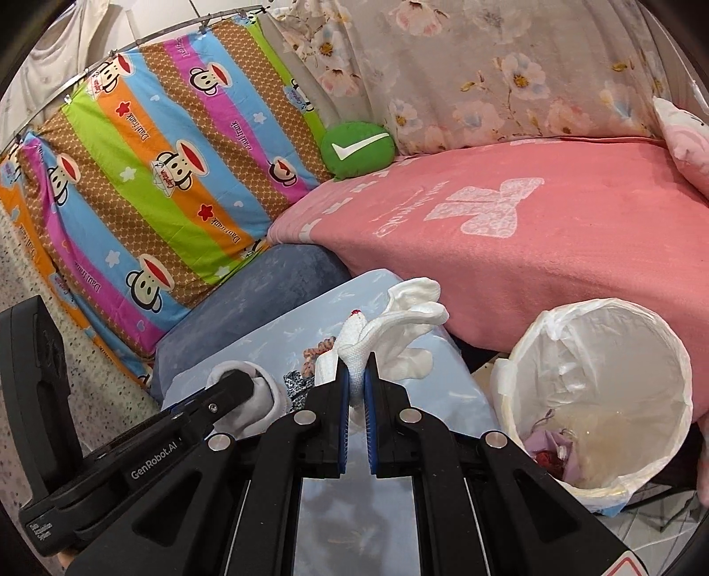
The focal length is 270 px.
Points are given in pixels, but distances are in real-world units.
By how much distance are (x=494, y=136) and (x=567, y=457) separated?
1021 mm

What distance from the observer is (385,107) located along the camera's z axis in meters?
1.00

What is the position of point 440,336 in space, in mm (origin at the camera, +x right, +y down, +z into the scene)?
(117, 55, 371)

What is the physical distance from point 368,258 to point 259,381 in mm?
545

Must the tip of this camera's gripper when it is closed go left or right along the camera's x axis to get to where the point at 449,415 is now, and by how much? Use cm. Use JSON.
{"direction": "right", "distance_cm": 10.0}

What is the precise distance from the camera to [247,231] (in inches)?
42.41

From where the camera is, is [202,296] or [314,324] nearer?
[314,324]

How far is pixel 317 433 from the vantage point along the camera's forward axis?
75mm

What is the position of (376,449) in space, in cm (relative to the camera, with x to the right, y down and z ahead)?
(0.6, 4.4, 7.0)

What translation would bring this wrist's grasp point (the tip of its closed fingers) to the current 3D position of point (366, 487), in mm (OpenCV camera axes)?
(9, 163, 111)

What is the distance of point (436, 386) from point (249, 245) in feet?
3.37

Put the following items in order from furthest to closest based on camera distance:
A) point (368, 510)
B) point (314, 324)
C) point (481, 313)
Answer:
1. point (314, 324)
2. point (481, 313)
3. point (368, 510)

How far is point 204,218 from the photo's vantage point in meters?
0.92

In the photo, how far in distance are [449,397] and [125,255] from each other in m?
1.09

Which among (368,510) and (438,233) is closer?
(368,510)

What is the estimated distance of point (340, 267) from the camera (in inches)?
35.85

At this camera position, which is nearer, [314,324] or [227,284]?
[314,324]

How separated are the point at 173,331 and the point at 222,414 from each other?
3.293 ft

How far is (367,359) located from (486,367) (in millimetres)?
517

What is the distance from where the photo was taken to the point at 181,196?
83.2 cm

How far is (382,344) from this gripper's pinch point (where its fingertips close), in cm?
1.8

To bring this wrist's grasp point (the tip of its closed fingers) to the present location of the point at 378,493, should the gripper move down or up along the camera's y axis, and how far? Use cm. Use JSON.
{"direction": "down", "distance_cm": 16.4}

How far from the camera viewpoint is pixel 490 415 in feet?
0.81

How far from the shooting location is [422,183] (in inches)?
30.35

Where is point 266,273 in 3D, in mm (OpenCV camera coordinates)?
(-318, -88, 932)

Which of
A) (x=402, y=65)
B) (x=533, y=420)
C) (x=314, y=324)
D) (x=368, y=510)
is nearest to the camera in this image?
(x=368, y=510)

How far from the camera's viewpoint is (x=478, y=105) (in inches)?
28.93
